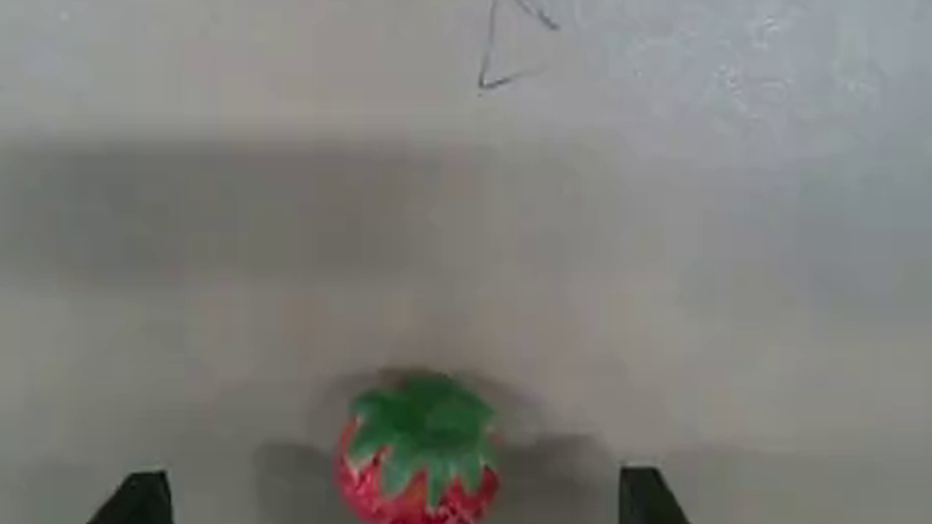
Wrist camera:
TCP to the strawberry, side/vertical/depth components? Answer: Relative to the gripper's fingertips, the strawberry is positioned 0.1 inches to the right, 0.3 inches up and 0.3 inches back.
